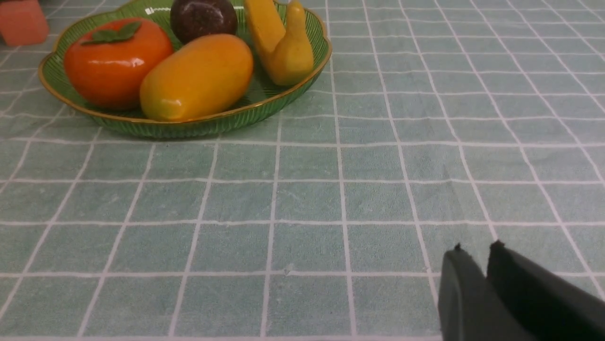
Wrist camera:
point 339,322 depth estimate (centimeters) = 23
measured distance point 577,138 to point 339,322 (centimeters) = 25
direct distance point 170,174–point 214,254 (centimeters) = 8
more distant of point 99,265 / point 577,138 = point 577,138
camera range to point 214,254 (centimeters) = 26
